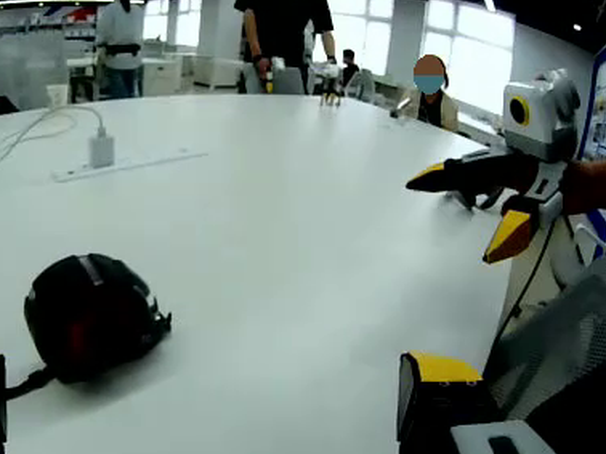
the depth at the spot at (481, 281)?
Somewhere near 17.5 in.
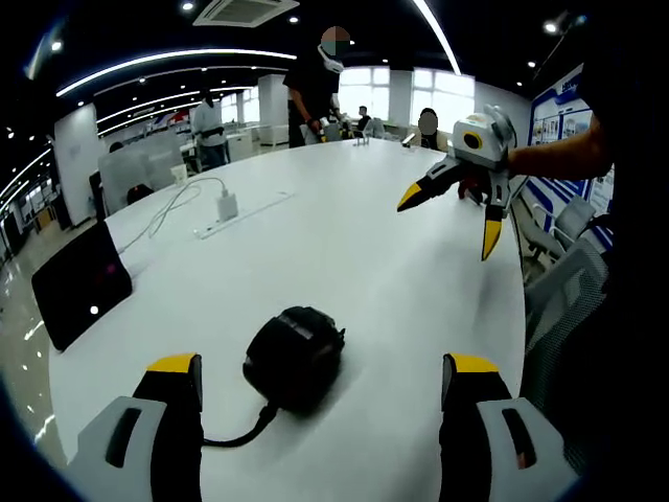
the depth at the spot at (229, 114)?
Somewhere near 211.2 in.
